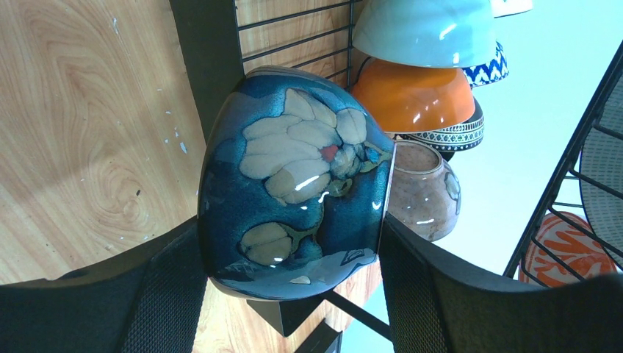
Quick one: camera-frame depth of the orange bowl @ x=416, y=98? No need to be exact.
256mm.
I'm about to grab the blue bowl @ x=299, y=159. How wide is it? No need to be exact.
67mm.
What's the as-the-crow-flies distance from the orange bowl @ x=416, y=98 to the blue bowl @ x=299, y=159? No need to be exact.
187mm.
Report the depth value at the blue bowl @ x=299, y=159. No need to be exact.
103mm.
